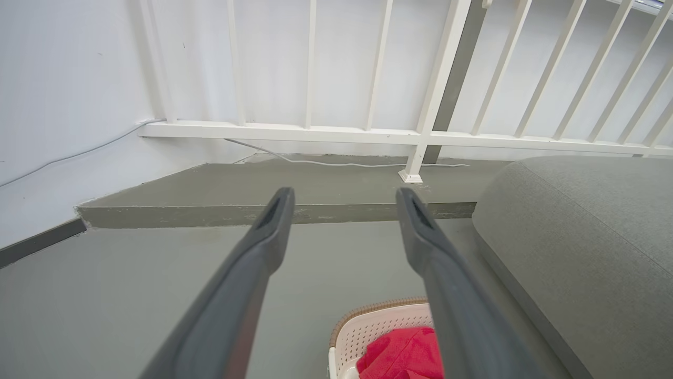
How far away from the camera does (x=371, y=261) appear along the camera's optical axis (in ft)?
2.270

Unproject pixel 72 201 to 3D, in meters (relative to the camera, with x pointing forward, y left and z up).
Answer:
(0.622, 0.671, -0.054)

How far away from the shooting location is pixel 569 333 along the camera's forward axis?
1.444ft

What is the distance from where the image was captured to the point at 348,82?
943 millimetres

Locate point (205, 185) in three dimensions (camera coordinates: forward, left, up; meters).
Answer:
(0.781, 0.397, -0.016)

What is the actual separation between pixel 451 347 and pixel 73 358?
2.250ft

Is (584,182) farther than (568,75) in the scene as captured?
No

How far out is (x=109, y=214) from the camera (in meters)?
0.664

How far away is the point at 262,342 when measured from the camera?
0.497 m

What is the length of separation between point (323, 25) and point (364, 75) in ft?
0.716

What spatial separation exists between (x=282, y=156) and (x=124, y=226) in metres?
0.526

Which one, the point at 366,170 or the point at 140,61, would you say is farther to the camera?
the point at 366,170

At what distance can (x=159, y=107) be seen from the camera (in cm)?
68.4

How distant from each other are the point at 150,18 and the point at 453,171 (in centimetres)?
105.7

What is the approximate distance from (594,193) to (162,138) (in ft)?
3.425

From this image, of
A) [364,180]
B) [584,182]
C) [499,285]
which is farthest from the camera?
[364,180]

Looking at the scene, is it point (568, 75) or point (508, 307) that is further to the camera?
point (568, 75)

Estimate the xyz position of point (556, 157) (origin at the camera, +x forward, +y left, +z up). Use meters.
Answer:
(0.593, -0.521, 0.054)

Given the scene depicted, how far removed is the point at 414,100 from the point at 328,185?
0.504 metres

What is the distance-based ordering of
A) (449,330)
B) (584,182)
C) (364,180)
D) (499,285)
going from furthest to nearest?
(364,180)
(499,285)
(584,182)
(449,330)

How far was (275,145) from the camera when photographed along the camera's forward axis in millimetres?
999

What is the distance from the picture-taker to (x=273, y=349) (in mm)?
489

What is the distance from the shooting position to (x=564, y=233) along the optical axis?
462 millimetres
